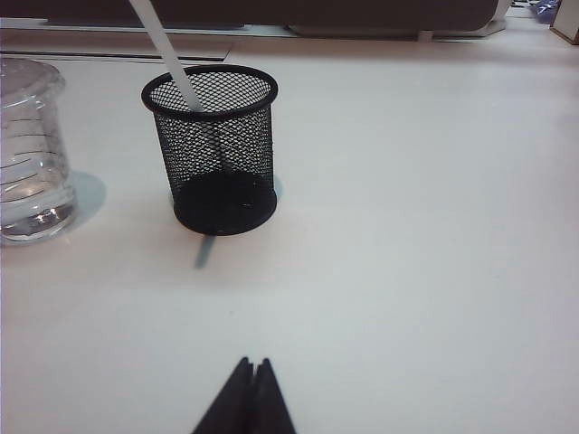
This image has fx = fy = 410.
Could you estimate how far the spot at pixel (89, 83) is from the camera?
approx. 21.4 in
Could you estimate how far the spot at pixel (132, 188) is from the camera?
approx. 14.0 in
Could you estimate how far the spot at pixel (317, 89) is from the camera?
approx. 21.3 in
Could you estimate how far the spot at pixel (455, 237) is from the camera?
approx. 12.3 in
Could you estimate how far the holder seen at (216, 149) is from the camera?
approx. 10.8 in
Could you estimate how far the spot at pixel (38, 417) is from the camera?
approx. 7.9 in
